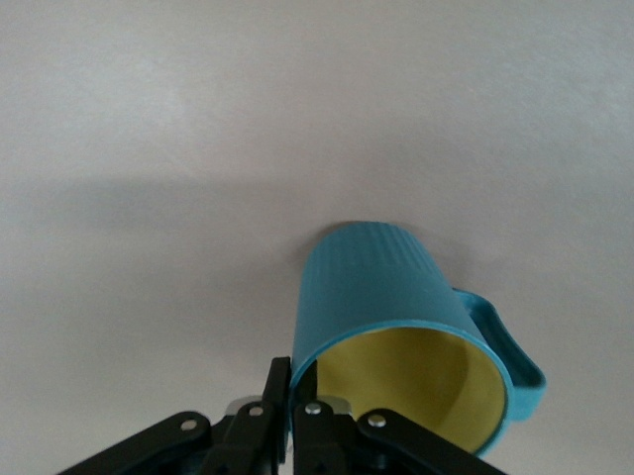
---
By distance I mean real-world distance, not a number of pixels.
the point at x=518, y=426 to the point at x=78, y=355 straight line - 11.9 inches
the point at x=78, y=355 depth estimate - 10.7 inches
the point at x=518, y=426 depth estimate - 9.4 inches
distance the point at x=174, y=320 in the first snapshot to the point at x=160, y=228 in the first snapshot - 2.5 inches
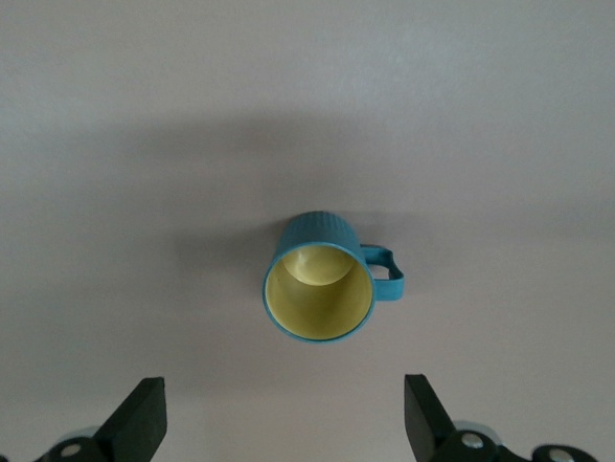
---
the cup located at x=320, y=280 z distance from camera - 15.4 inches
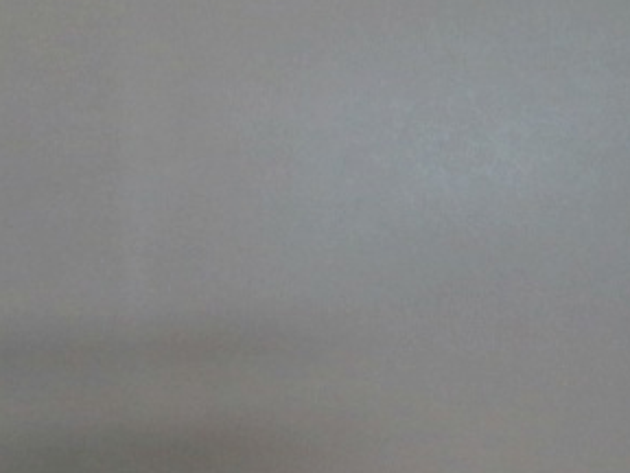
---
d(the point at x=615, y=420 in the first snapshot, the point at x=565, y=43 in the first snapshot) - 8.7 inches
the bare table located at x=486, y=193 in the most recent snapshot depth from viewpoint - 23.6 inches
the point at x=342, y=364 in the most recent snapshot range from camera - 23.7 inches
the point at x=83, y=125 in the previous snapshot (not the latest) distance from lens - 14.0 inches
